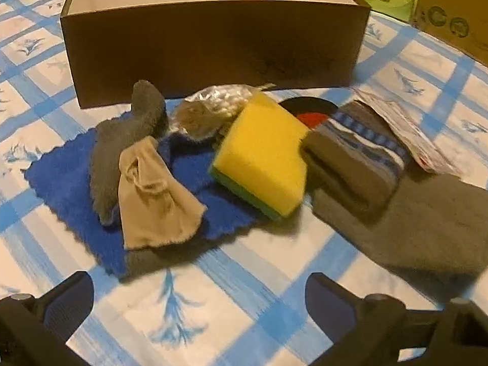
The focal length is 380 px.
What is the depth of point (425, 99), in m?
0.444
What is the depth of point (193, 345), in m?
0.253
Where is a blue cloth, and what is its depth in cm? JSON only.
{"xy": [58, 175], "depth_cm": 34.6}
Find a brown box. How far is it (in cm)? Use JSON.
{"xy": [184, 20], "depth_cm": 35.4}
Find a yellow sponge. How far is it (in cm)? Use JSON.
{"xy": [260, 164], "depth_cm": 27.7}
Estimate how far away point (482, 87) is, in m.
0.474
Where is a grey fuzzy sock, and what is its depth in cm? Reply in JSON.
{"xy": [116, 134], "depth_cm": 36.7}
